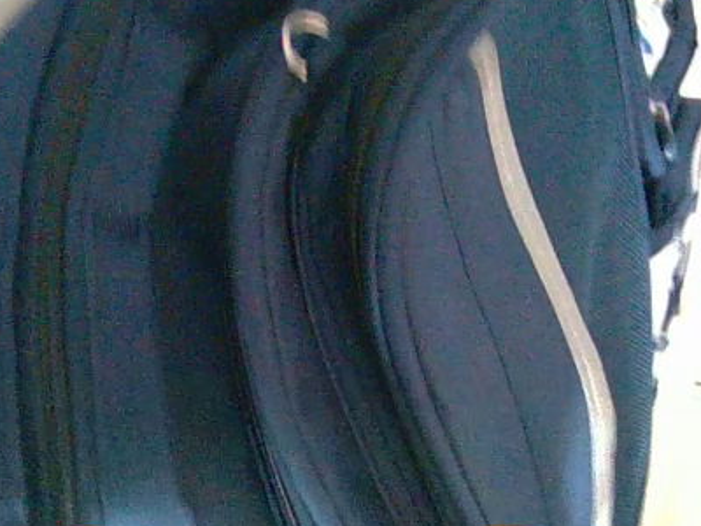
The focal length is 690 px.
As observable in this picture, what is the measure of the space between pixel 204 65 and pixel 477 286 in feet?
0.279

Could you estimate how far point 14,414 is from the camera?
13.2 centimetres

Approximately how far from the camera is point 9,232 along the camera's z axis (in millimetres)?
140

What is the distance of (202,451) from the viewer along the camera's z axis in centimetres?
14.3

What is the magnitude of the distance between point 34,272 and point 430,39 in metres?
0.097

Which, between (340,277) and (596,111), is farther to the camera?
(596,111)

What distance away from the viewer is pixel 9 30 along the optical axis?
163mm

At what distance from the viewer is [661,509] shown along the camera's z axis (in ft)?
2.779

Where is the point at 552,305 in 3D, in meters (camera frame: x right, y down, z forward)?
(0.052, 0.011, 0.185)

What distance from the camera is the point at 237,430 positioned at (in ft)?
0.476

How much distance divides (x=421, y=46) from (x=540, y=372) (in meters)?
0.086

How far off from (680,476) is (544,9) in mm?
823

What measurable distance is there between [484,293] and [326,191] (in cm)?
4.5

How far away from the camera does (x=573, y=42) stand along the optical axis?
205mm

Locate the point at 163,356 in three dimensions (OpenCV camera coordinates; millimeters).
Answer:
(-40, 20, 145)

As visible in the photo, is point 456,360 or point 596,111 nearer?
point 456,360

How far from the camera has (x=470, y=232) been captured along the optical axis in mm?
160

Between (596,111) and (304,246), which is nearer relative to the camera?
(304,246)

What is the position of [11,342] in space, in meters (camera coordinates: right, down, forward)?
(-0.070, 0.016, 0.135)

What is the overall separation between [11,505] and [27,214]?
60mm

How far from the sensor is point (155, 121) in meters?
0.158
